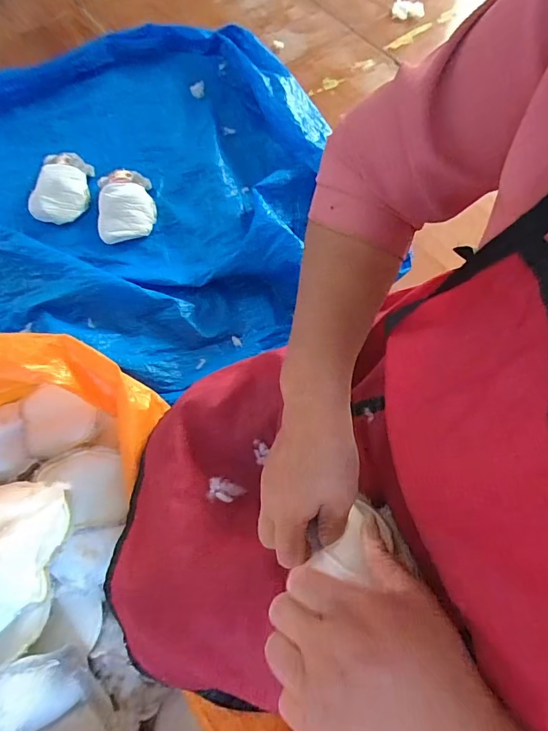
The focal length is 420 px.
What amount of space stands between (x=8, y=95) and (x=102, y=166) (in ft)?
0.851

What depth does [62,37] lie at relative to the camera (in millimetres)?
1203

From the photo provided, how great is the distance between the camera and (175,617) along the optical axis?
1.242ft

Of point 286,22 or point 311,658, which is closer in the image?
point 311,658

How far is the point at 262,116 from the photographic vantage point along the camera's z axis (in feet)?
3.364

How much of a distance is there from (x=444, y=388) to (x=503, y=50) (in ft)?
0.565

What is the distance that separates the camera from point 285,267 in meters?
0.860

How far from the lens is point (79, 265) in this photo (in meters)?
0.855

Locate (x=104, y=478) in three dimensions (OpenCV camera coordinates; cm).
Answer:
(-22.4, 14.9, 55.1)

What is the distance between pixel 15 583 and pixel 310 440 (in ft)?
1.282

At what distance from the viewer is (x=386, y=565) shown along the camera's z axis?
277 millimetres

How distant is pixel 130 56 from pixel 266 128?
37.7cm

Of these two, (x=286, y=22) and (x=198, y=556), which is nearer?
(x=198, y=556)

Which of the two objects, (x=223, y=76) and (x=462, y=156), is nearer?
(x=462, y=156)

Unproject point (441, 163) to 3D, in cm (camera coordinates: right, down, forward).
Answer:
(9.9, -11.9, 24.5)

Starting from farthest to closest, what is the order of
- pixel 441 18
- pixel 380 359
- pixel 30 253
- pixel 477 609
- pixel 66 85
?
pixel 441 18, pixel 66 85, pixel 30 253, pixel 380 359, pixel 477 609

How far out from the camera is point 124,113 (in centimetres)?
103.8

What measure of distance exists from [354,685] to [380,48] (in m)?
1.554

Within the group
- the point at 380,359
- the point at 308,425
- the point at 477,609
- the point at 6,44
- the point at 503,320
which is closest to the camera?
the point at 503,320

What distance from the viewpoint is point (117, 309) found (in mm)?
851

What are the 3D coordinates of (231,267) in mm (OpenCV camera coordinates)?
(-90, -205, 871)

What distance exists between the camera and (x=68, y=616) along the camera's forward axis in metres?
0.510

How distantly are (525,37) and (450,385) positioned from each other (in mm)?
171
